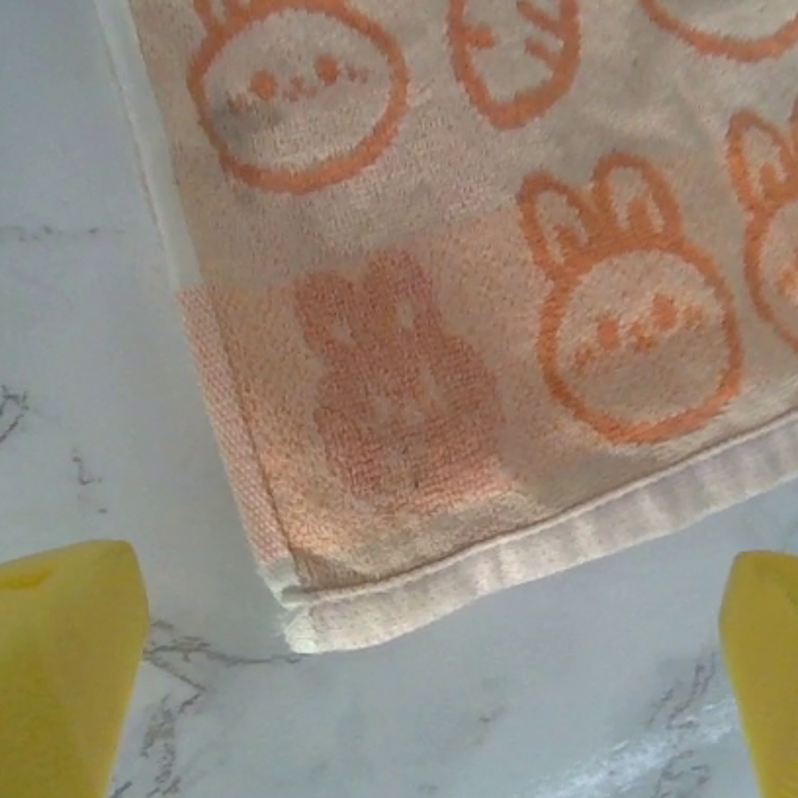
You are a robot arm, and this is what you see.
Does a leftward nudge carry the towel at pixel 558,190 away from the centre or toward the centre of the image? toward the centre
Where, right or left, would the towel at pixel 558,190 be in a top-bottom flipped copy of the picture? right
